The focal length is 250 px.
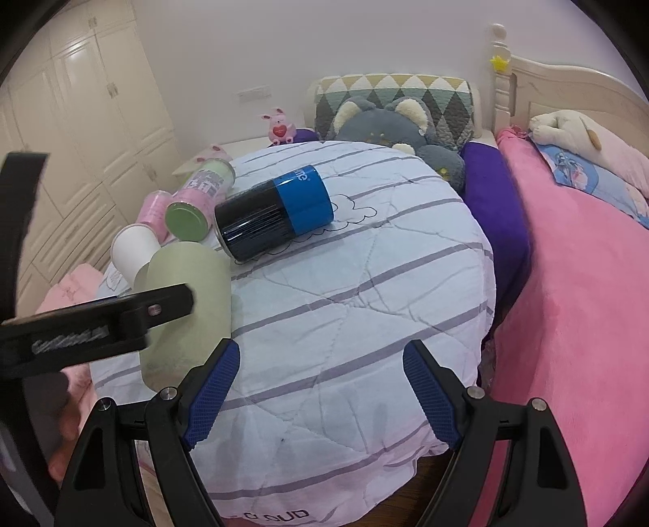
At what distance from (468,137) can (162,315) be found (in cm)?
99.8

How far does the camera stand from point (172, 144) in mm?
1602

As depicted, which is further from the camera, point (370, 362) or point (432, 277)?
point (432, 277)

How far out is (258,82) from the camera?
3.529ft

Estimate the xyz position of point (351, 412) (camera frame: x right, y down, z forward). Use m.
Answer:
(0.019, 0.082, 0.137)

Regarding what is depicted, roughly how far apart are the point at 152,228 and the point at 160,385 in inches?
10.38

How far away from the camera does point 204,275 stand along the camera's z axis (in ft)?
0.548

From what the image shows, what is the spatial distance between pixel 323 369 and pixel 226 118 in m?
1.770

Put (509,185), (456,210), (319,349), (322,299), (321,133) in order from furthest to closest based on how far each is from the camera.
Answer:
(321,133), (509,185), (456,210), (322,299), (319,349)

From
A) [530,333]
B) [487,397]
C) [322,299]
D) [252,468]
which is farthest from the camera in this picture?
[530,333]

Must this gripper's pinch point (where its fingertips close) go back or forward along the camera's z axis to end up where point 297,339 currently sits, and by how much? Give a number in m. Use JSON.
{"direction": "forward", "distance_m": 0.049}

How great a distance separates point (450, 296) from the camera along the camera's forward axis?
6.93 inches

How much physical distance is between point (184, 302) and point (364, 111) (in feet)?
2.996

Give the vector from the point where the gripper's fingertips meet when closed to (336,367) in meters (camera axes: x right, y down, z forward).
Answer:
(0.010, 0.023, 0.029)

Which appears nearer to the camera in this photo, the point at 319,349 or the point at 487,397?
the point at 487,397

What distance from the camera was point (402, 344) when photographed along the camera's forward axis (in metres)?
0.159

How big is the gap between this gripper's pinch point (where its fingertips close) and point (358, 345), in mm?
45

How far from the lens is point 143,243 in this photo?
23.2 centimetres

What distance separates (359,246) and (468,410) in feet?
0.594

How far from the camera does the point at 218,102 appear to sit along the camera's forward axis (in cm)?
126.2

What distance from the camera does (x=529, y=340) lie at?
337 millimetres

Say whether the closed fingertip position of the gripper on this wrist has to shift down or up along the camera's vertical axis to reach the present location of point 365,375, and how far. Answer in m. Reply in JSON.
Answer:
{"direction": "down", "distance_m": 0.026}

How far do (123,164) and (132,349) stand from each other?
203.9 cm

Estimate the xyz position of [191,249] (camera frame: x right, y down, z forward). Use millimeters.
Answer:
(-98, -21, 172)

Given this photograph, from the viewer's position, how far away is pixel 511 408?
0.060m

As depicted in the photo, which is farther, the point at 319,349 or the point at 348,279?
the point at 348,279

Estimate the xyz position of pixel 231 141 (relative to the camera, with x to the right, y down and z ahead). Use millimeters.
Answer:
(-625, -969, 1513)
